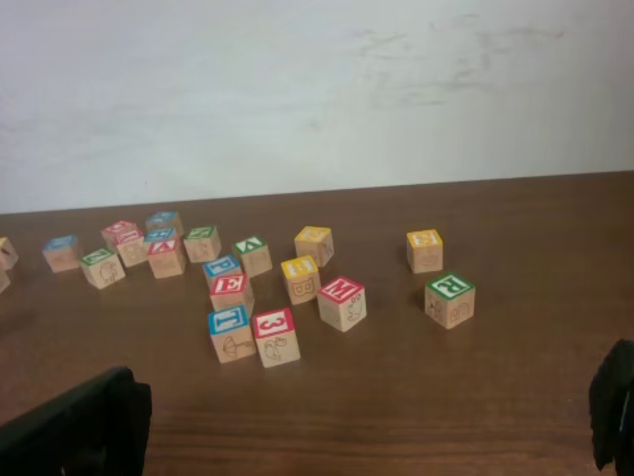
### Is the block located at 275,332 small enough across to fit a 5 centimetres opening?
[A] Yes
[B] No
[A] Yes

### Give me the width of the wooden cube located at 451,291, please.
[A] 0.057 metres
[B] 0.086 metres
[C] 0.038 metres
[C] 0.038 metres

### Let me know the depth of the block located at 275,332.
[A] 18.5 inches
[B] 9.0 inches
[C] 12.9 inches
[C] 12.9 inches

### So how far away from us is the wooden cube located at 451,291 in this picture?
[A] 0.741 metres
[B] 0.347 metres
[B] 0.347 metres

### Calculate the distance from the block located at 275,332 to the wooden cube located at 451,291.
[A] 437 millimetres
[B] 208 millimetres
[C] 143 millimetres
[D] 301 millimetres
[C] 143 millimetres

